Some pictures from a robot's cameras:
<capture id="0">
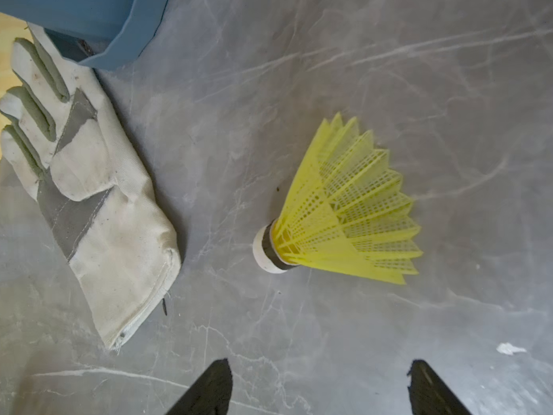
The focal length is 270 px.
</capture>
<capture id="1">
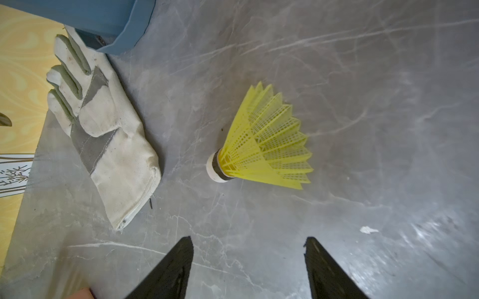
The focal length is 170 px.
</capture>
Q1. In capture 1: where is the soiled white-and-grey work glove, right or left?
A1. left

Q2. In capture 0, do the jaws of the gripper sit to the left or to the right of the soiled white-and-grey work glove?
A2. right

